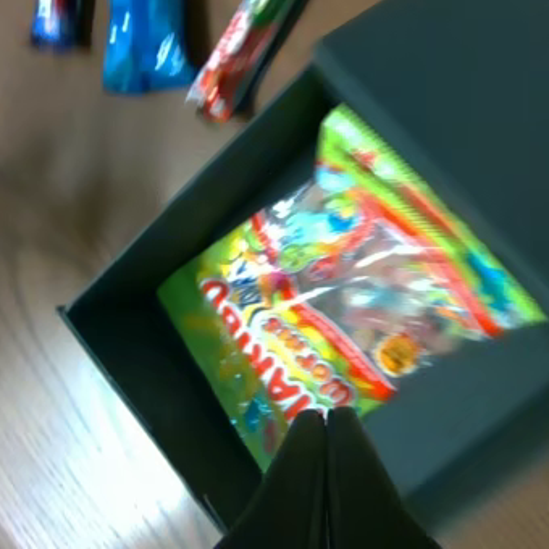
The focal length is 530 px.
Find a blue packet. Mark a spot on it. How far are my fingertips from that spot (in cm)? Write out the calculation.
Where the fingertips would meet: pixel (317, 448), depth ≈ 9.5 cm
Blue packet: pixel (146, 55), depth ≈ 31.6 cm
Forward = object depth - fingertip depth = 31.6 - 9.5 = 22.1 cm
Right of the fingertips ≈ -10.4 cm
Down from the fingertips ≈ -15.6 cm
Distance = sqrt(forward^2 + right^2 + down^2) = sqrt(22.1^2 + (-10.4)^2 + (-15.6)^2) = 29.0 cm
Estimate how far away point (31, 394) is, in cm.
36.5
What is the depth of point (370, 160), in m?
0.266
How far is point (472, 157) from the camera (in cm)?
22.7
